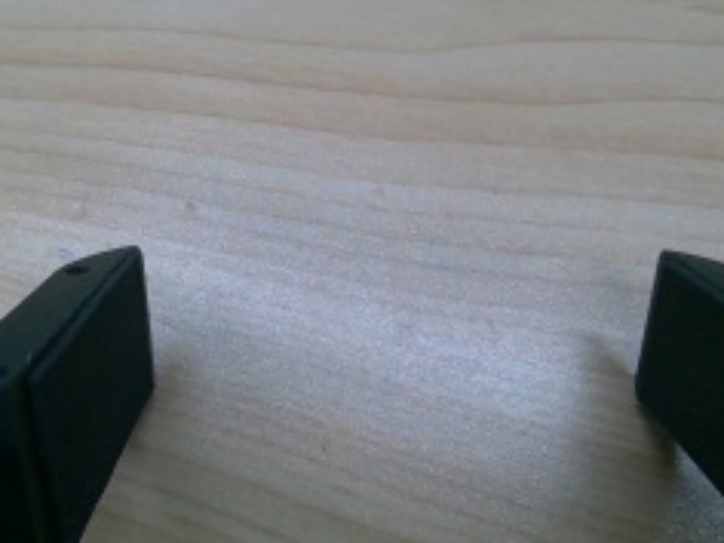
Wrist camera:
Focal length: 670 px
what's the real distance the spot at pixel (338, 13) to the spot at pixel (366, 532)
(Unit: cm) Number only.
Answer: 10.1
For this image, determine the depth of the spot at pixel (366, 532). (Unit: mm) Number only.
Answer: 91
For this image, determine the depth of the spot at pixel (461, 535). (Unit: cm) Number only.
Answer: 9.1
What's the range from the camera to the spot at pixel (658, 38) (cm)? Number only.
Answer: 13.7
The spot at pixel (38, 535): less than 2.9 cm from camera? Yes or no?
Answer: No
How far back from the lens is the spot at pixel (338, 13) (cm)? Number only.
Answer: 13.8
